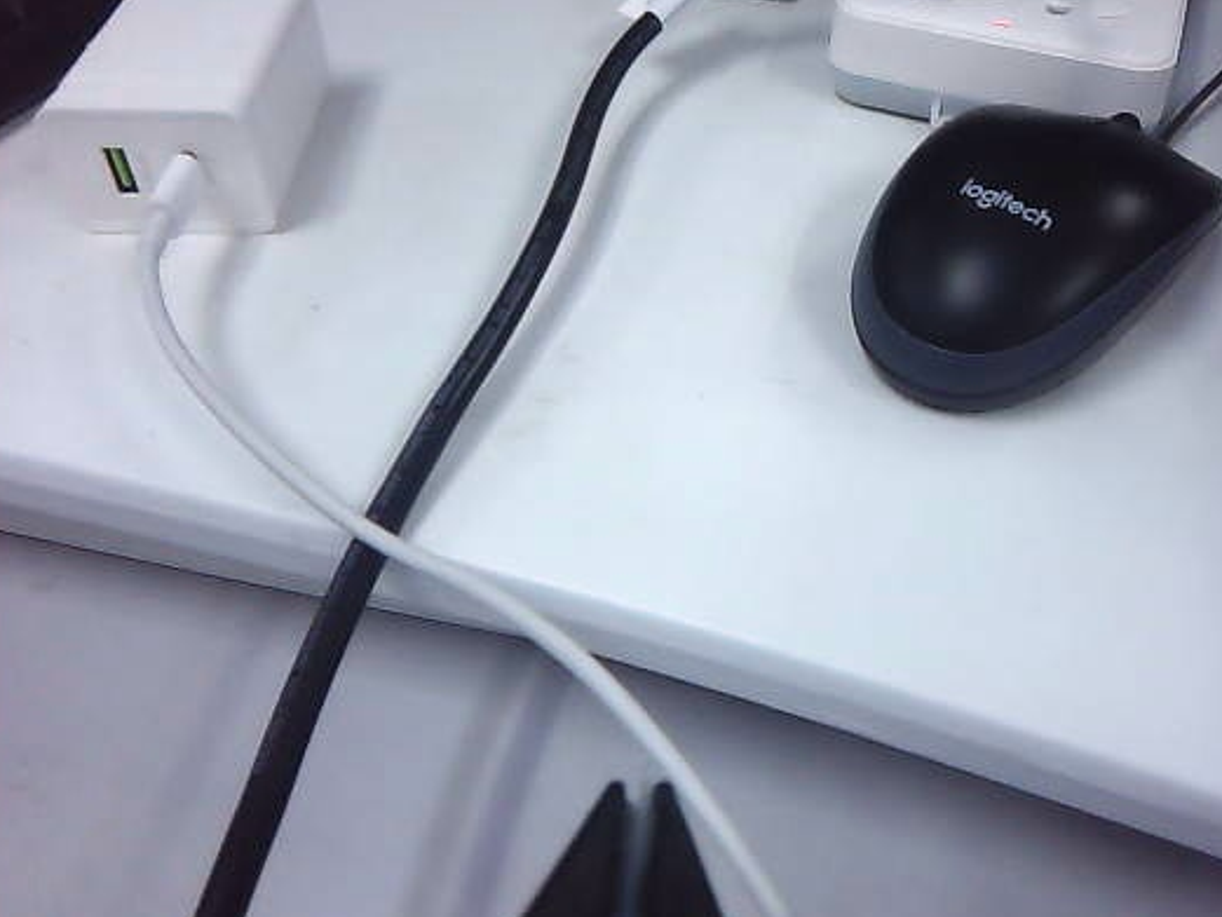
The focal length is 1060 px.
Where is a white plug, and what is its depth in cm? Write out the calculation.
Position in the image: (202, 69)
Edges: (48, 103), (320, 103)
Apparent span = 320 - 48 = 272 px
Physical span: about 6.5 cm
Depth = focal length * physical span / apparent span = 1060 * 6.5 / 272 = 25.3 cm
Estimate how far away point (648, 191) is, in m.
0.272
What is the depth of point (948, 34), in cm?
28.6
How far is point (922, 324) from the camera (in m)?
0.212
